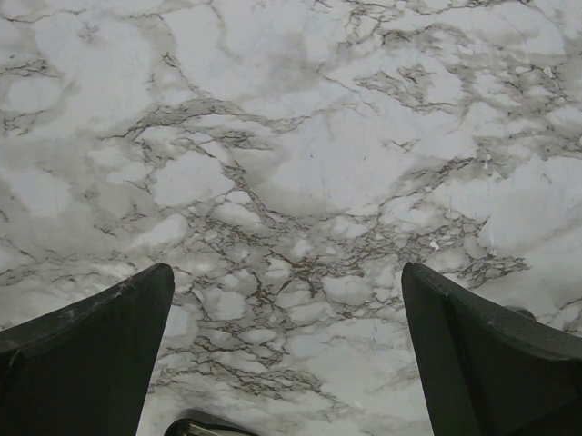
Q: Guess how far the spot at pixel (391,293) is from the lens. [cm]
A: 31.1 centimetres.
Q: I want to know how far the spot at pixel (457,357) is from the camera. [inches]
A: 3.8 inches.
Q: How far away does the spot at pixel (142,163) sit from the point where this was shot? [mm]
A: 295 millimetres.
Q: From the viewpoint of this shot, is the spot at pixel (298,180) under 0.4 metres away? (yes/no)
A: Yes.
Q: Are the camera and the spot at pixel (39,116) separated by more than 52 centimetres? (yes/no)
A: No.
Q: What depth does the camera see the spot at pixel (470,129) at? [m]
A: 0.339 metres.
